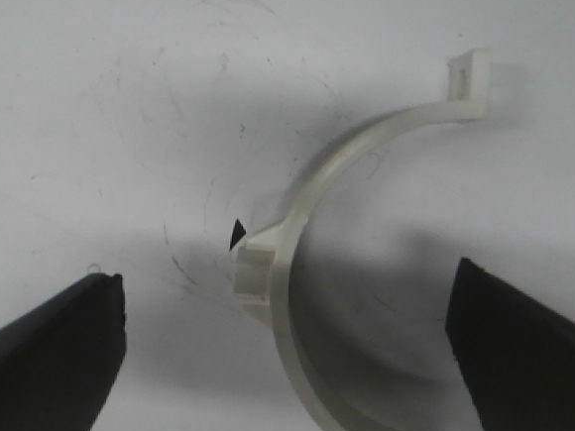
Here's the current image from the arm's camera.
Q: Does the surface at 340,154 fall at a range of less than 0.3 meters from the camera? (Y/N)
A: Y
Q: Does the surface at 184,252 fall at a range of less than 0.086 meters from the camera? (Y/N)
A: N
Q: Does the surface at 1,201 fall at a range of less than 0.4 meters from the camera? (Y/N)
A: Y
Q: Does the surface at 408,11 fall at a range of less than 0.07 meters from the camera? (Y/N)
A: N
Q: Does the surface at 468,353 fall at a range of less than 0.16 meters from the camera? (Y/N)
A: Y
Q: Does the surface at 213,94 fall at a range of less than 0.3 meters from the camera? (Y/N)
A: Y
